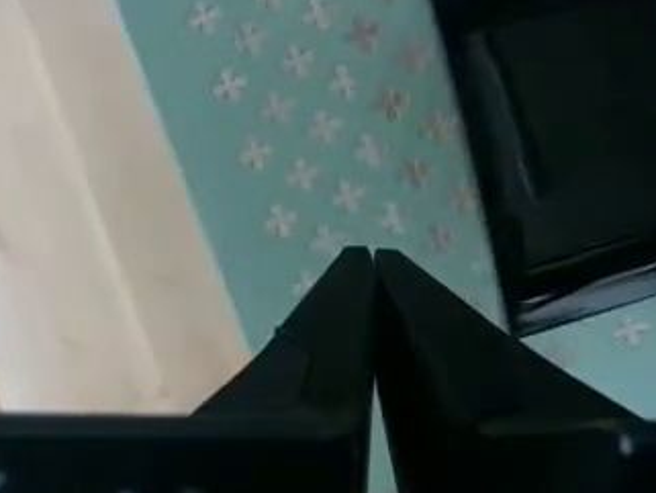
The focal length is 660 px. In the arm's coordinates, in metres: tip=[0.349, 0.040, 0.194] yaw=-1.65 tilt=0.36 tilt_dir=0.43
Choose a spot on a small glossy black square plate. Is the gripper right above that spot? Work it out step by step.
Small glossy black square plate: pixel (644, 103)
Going straight down, the gripper lands at: (423, 199)
Gap right in the image ≈ 0.050 m
Gap up in the image ≈ 0.032 m
Image right, in the arm's axes = (cos(yaw), sin(yaw)) = (cos(-1.65), sin(-1.65)) = (-0.079, -0.997)
Image up, in the arm's axes = (-sin(yaw), cos(yaw)) = (0.997, -0.079)
Move = gap right × image right + gap up × image up = 0.050 × (-0.079, -0.997) + 0.032 × (0.997, -0.079) = (0.028, -0.052) m
Goal = tip + move = (0.349, 0.040) + (0.028, -0.052) = (0.377, -0.012) m
Distance to move = √(0.028² + (-0.052)²) = 0.059 m
Lined up (within 0.02 m)? 0.059 ≥ 0.02, so no
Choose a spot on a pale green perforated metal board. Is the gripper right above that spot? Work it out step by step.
Pale green perforated metal board: pixel (278, 103)
Going straight down, the gripper lands at: (423, 199)
Gap right in the image ≈ -0.027 m
Gap up in the image ≈ 0.033 m
Image right, in the arm's axes = (cos(yaw), sin(yaw)) = (cos(-1.65), sin(-1.65)) = (-0.079, -0.997)
Image up, in the arm's axes = (-sin(yaw), cos(yaw)) = (0.997, -0.079)
Move = gap right × image right + gap up × image up = -0.027 × (-0.079, -0.997) + 0.033 × (0.997, -0.079) = (0.035, 0.024) m
Goal = tip + move = (0.349, 0.040) + (0.035, 0.024) = (0.384, 0.064) m
Distance to move = √(0.035² + 0.024²) = 0.042 m
Lined up (within 0.02 m)? 0.042 ≥ 0.02, so no
